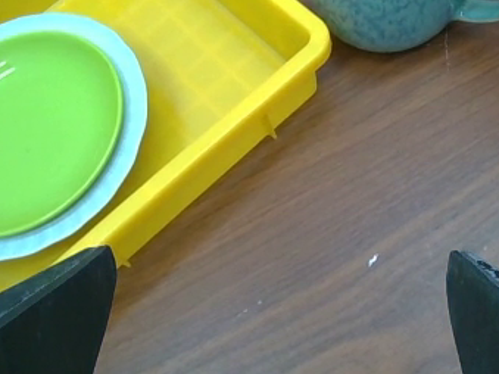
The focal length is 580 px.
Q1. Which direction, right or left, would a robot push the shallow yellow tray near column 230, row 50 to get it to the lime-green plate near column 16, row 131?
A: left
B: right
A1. A

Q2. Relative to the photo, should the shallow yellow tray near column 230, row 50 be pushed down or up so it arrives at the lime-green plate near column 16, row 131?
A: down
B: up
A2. A

